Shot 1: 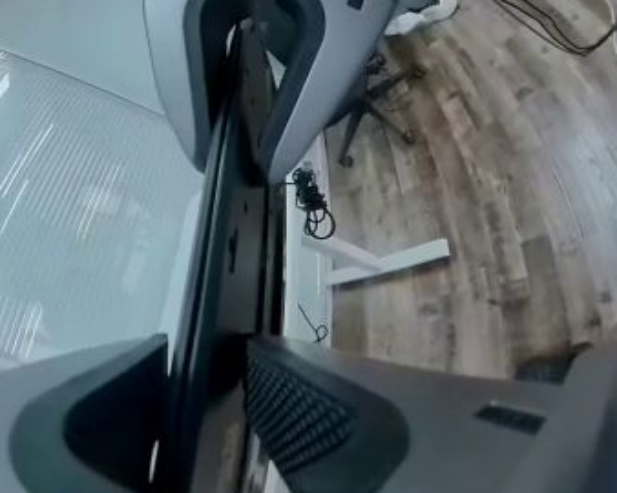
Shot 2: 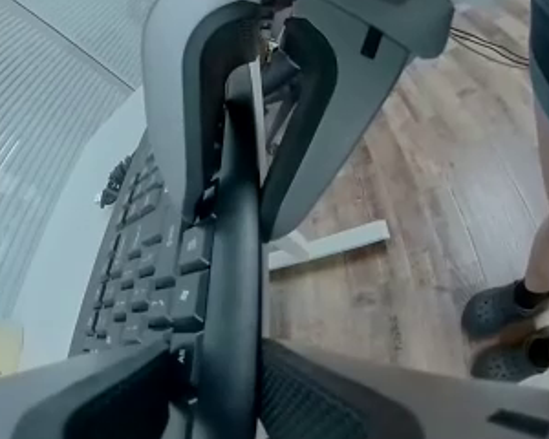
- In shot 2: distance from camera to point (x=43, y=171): 20.5 inches
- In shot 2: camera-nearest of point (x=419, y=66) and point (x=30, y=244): point (x=30, y=244)
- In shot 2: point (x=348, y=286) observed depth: 34.6 inches
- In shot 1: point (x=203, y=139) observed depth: 4.4 inches
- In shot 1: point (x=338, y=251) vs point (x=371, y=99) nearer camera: point (x=338, y=251)
